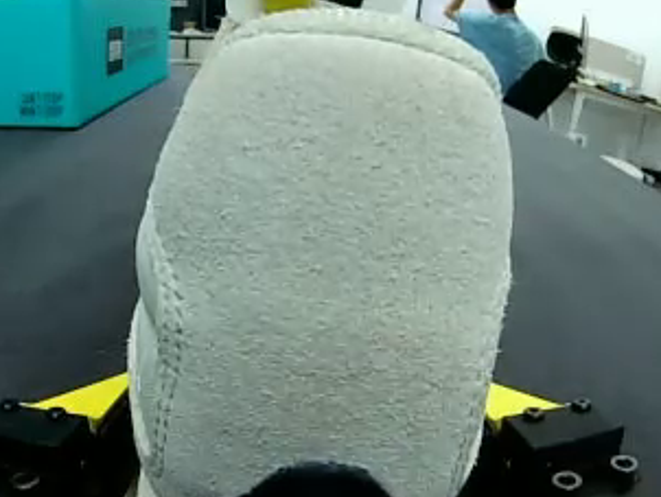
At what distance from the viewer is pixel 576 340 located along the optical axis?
0.655 ft

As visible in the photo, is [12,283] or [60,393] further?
[12,283]

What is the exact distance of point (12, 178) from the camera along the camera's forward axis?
0.279 m

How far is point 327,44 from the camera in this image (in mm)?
61

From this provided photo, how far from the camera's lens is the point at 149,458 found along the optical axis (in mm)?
63

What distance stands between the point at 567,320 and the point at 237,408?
20.6 cm

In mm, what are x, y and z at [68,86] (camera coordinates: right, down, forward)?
(-250, -151, 372)

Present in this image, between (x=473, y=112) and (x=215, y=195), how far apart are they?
0.039 metres

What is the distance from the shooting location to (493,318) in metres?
0.064

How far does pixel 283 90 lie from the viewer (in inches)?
2.35

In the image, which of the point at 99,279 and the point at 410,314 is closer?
the point at 410,314

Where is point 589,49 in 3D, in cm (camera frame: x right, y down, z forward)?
(204.5, -147.4, 293.7)

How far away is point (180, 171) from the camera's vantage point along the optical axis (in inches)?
2.41

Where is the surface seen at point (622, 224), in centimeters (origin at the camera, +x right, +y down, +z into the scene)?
(25.9, -1.5, 35.1)

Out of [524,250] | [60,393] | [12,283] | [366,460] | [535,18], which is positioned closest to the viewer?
[366,460]

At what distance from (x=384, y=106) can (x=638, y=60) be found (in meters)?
4.200

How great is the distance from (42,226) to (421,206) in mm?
242

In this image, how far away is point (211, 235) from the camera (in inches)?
2.37

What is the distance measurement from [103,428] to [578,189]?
0.463 metres

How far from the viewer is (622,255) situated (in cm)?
29.4

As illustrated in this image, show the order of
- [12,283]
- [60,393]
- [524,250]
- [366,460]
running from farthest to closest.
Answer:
1. [524,250]
2. [12,283]
3. [60,393]
4. [366,460]

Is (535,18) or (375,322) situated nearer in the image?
(375,322)

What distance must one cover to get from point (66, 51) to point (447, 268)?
17.16 inches
